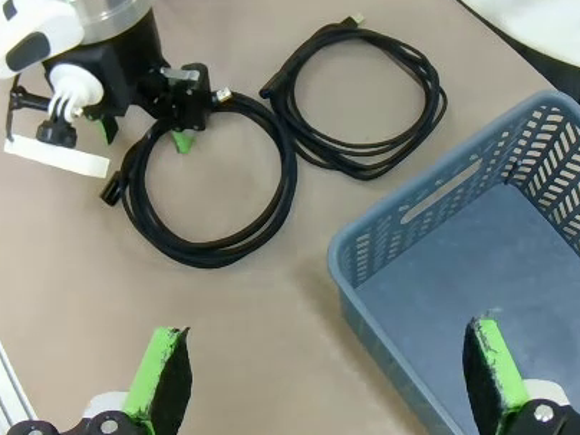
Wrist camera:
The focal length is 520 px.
[INFO] farther of pixel (266, 16) and pixel (422, 407): pixel (266, 16)
[INFO] pixel (151, 48) ↔ pixel (422, 407) distance (inches): 12.6
[INFO] camera-to-pixel (217, 236) distance (inches): 17.7
[INFO] pixel (478, 40) vs pixel (151, 48) closest: pixel (151, 48)
[INFO] depth of pixel (540, 171) (inches): 16.1
[INFO] pixel (418, 128) z-depth (inches): 17.9
[INFO] true distance pixel (418, 128) to pixel (266, 16) (inches): 8.8
